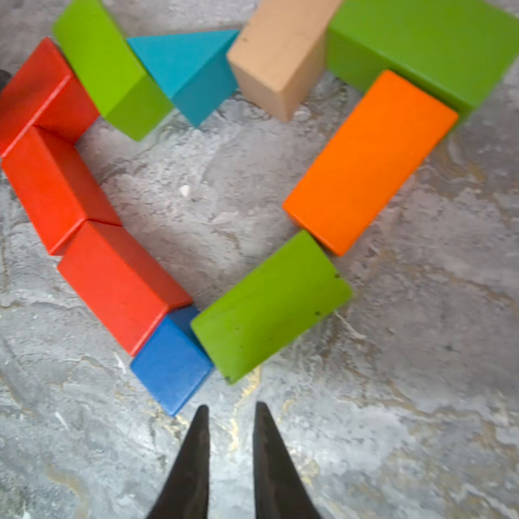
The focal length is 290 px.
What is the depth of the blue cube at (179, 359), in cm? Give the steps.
Real span ≈ 3.1 cm
Edges: (151, 335), (204, 381)
Span in pixels = √((204 − 151)² + (381 − 335)²) = 70 px
Distance from the camera = focal length × real span ÷ span in pixels = 290 × 3.1 ÷ 70 = 12.8 cm
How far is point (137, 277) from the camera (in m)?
0.14
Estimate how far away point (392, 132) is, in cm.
10.5
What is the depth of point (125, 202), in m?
0.17
